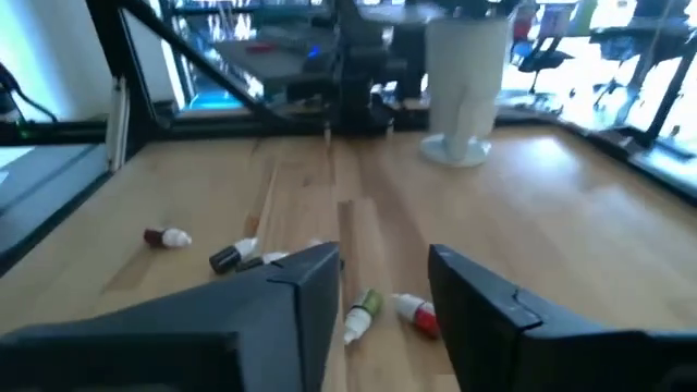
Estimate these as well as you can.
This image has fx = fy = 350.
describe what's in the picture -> A robot gripper faces a wooden tabletop with several small white-tipped bottles lying on it, a white container towards the back, and a blurry workspace behind.
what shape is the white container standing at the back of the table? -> roughly cylindrical
Say how far the green-banded bottle at (362, 311) is from pixel (326, 306). Use cm. Answer in a sentence. -> The distance of the green-banded bottle at (362, 311) from pixel (326, 306) is about 19.7 cm.
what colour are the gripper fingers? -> black
In terms of distance to the camera, which is greater: pixel (291, 228) or the green-banded bottle at (362, 311)? Answer in a sentence. -> For pixel (291, 228) versus the green-banded bottle at (362, 311), the deeper object is pixel (291, 228).
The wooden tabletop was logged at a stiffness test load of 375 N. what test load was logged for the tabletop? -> The tabletop's logged test load was 375 N.
